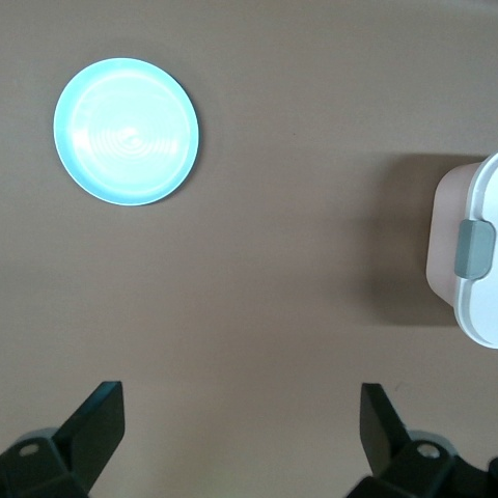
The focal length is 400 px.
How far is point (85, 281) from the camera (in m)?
0.57
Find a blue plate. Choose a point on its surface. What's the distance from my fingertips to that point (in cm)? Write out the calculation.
Where the fingertips would meet: at (241, 405), depth ≈ 16.4 cm
Blue plate: at (126, 127), depth ≈ 53.1 cm
Ahead = object depth - fingertip depth = 53.1 - 16.4 = 36.7 cm
Right of the fingertips ≈ -17.6 cm
Down from the fingertips ≈ -23.0 cm
Distance = √(ahead² + right² + down²) = √(36.7² + (-17.6)² + (-23.0)²) = 46.8 cm
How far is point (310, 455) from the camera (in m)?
0.65
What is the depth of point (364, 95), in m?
0.55
